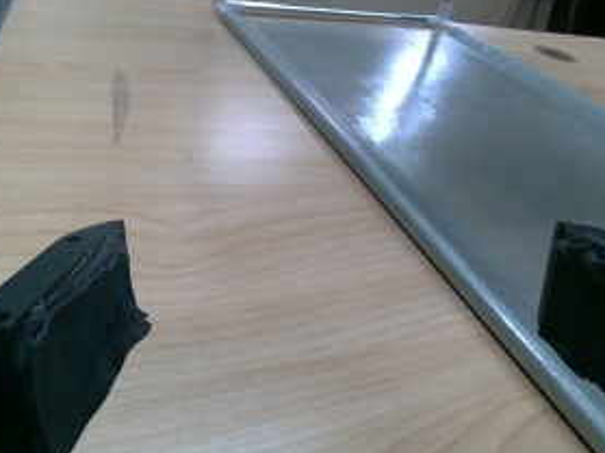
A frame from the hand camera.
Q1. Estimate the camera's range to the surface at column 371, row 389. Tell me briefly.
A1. Somewhere near 6.0 inches.

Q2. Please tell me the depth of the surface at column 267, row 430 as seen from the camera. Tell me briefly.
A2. It's about 5.3 inches away.

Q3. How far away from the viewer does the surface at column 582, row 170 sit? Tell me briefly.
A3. Its depth is about 12.4 inches.

